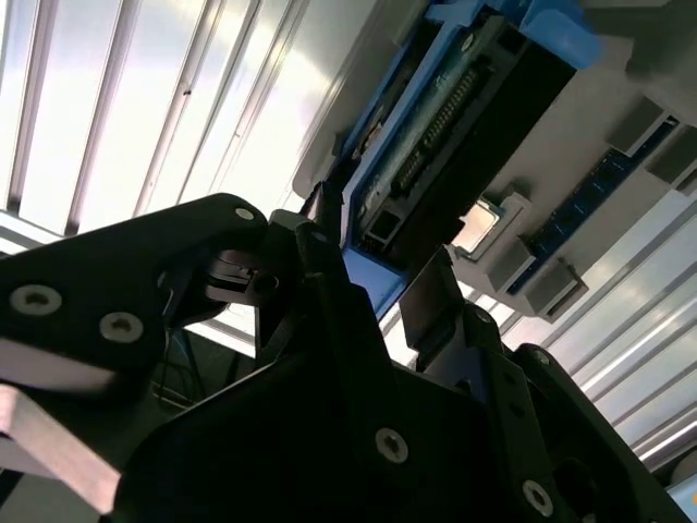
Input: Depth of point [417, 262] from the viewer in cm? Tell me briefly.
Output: Depth: 12.8 centimeters.
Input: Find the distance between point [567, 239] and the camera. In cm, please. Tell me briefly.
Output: Around 25.9 centimeters.
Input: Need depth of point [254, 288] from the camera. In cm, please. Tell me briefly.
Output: Close to 10.9 centimeters.
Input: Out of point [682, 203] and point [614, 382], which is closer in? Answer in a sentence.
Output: Point [682, 203] is the nearer one.
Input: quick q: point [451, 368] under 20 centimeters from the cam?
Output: Yes.
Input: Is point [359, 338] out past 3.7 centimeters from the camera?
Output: Yes.
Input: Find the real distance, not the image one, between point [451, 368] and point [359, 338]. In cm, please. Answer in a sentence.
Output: They're about 3.7 centimeters apart.
